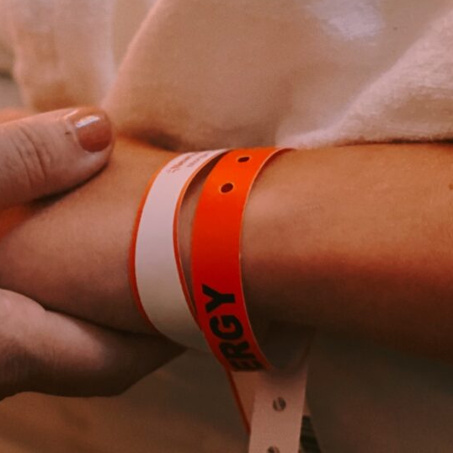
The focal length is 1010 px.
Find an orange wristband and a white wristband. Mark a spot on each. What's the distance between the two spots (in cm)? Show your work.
Orange wristband: at (226, 258), depth ≈ 29.6 cm
White wristband: at (165, 253), depth ≈ 30.1 cm
Offset in the image plane ≈ 1.8 cm
Depth offset = 30.1 - 29.6 = 0.5 cm
Straight-line distance = √(offset in the image plane² + depth offset²) = √(1.8² + 0.5²) = 1.9 cm
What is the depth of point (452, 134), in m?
0.298
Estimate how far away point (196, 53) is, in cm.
33.4
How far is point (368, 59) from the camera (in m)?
0.317
